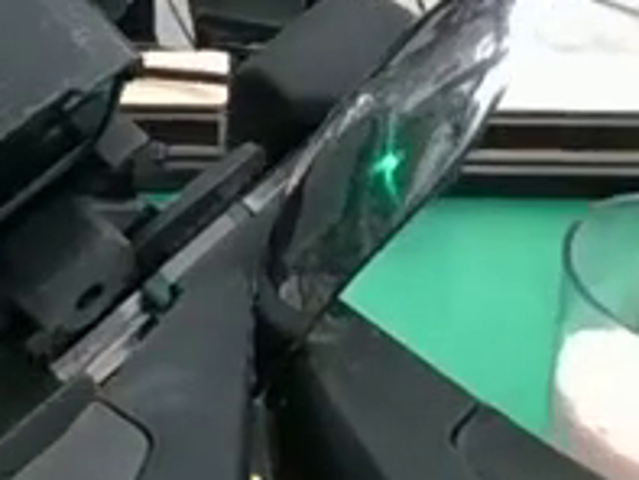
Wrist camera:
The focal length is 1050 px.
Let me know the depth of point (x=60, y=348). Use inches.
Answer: Roughly 7.5 in from the viewpoint.
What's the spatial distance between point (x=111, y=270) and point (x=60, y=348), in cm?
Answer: Around 1.7 cm, point to point.
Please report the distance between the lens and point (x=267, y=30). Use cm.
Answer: Close to 53.4 cm.
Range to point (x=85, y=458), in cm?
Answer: 6.6 cm.
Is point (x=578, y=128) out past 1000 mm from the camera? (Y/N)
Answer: N.
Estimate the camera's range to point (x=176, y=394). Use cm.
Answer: Approximately 7.6 cm.
